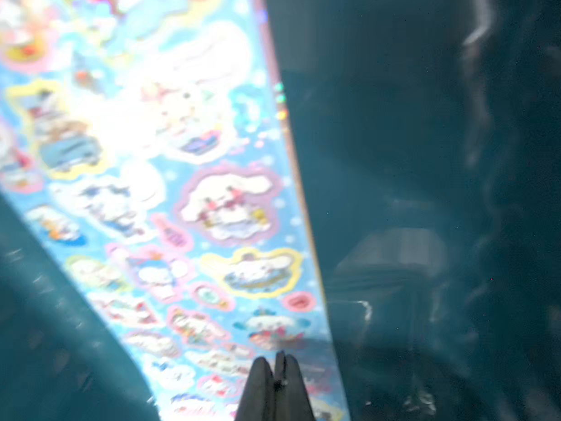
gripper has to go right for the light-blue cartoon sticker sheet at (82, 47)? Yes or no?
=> no
